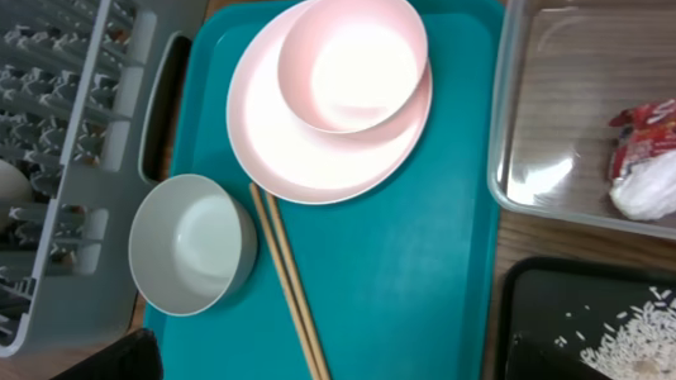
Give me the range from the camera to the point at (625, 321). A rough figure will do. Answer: Around 28 centimeters.
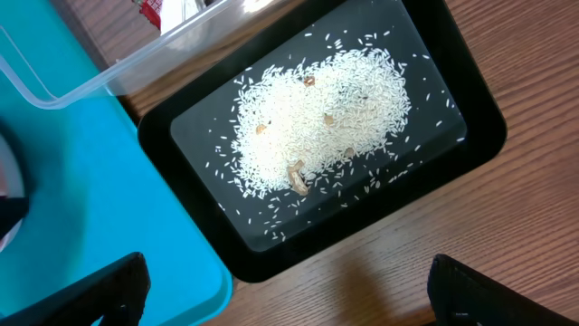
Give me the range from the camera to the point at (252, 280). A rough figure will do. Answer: Around 28 centimeters.
